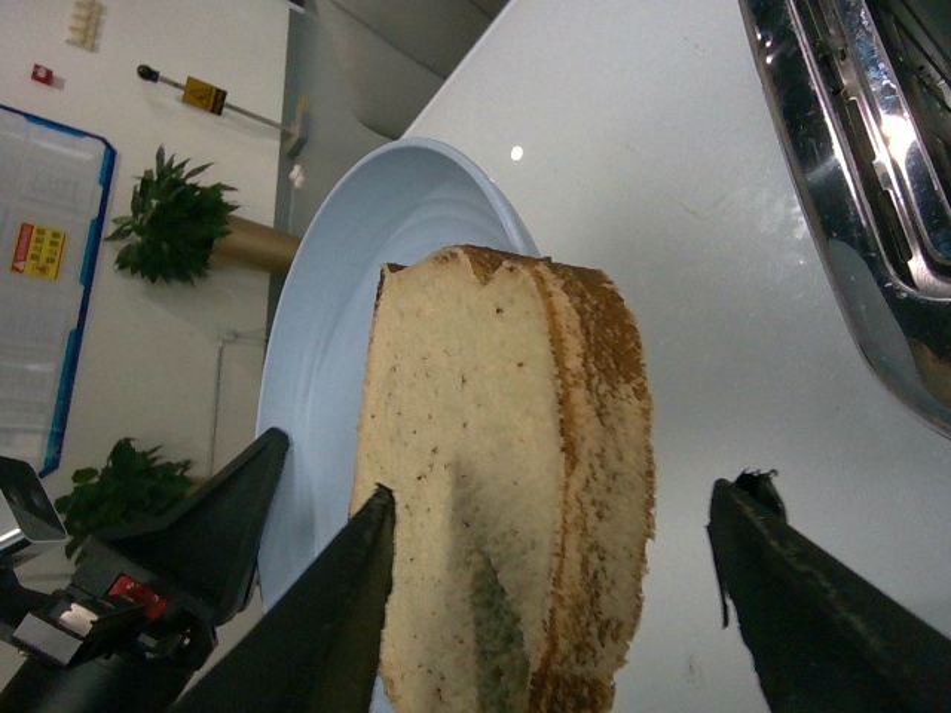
Does the ray from the fingers go within 0.04m of the plate at <321, 343>? Yes or no?
=> no
Describe the move, relative to the hand, that would put the fingertips at the bread at <505, 432>. [metres]
=> 0.003m to the left, 0.009m up, 0.006m forward
Camera distance of the plate at <321, 343> in metres?
=> ~0.268m
